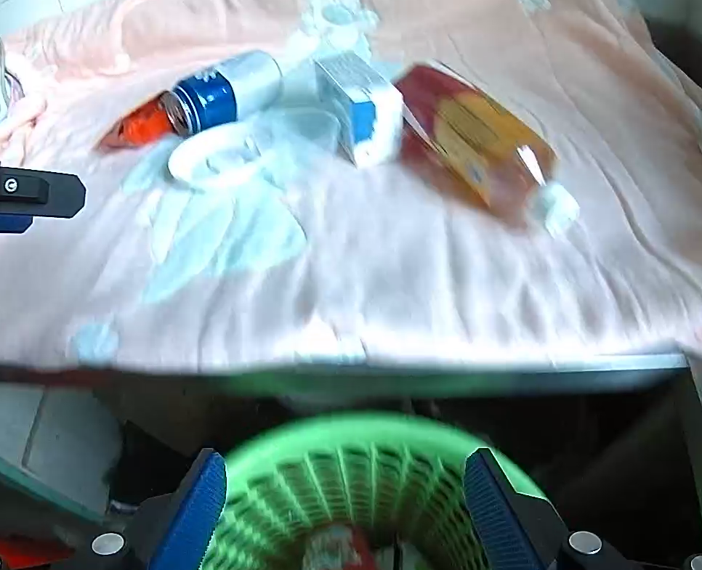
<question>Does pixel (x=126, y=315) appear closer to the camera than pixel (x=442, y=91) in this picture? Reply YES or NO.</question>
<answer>YES</answer>
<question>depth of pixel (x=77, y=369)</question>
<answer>about 23.9 centimeters</answer>
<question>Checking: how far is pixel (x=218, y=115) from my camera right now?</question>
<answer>about 39.9 centimeters</answer>
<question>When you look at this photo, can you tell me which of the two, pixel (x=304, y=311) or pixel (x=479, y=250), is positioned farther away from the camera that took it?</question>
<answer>pixel (x=479, y=250)</answer>
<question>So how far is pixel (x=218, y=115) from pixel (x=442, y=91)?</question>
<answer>about 21.3 centimeters</answer>
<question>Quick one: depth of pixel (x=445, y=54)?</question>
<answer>about 51.6 centimeters</answer>
